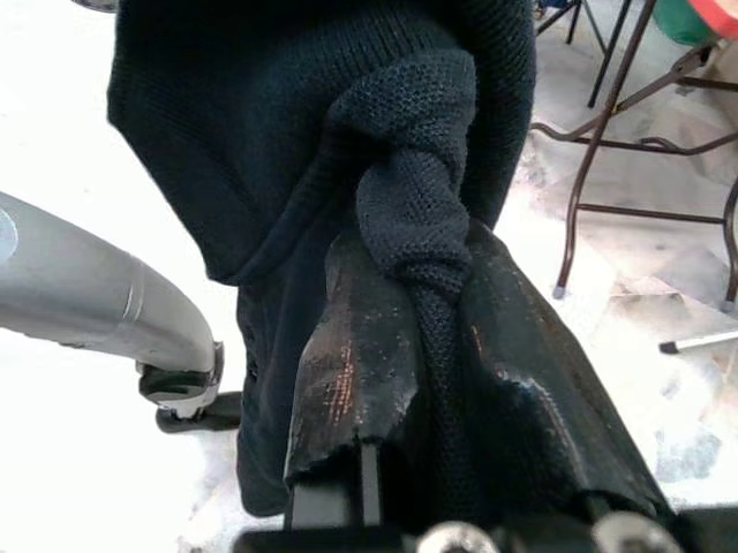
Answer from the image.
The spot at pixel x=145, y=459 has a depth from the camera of 80.6 cm.
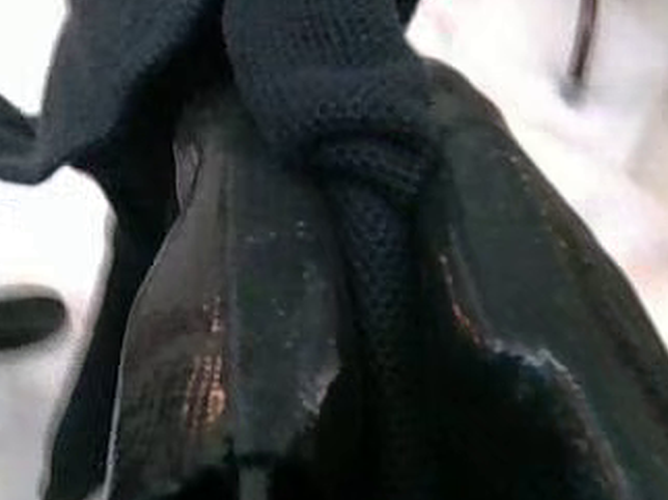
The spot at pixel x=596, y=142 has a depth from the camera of 109.0 cm.
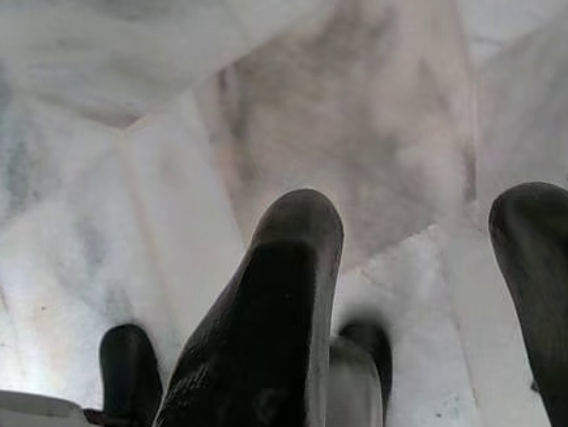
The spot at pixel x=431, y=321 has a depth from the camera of 58.9 cm.
